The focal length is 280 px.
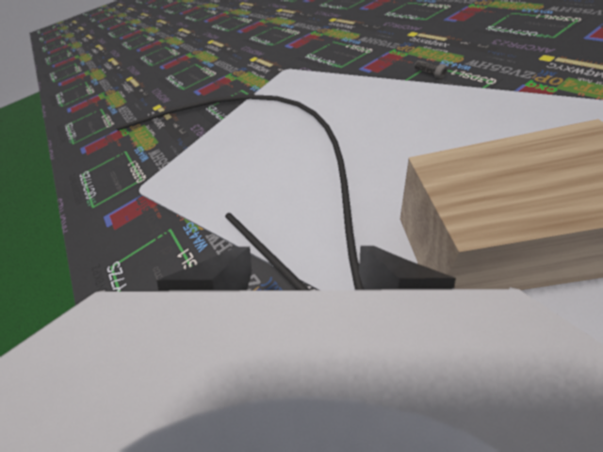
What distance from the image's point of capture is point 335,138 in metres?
0.228

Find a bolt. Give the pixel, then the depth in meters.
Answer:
(431, 69), 0.267 meters

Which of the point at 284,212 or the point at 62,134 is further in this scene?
the point at 62,134

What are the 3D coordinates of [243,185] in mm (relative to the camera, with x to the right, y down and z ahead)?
(-47, -33, 222)

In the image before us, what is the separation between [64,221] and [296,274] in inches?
8.72

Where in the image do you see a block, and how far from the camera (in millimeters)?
[510,209], 107 millimeters

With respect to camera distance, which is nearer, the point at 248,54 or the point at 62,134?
the point at 62,134

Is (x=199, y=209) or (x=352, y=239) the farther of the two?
(x=199, y=209)

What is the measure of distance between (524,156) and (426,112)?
131 millimetres

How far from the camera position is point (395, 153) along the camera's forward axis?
8.29 inches

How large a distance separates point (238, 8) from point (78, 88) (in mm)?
359

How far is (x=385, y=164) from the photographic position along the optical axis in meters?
0.206

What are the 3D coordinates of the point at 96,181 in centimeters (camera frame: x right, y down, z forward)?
(-20.2, -4.4, 27.2)

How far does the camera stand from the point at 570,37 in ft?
0.890

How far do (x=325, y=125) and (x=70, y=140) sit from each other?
0.323 m

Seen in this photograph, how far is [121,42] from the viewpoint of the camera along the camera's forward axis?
0.592m

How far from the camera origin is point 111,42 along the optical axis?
0.608 m

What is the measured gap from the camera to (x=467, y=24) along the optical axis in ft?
1.089

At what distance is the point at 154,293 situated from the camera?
71 mm
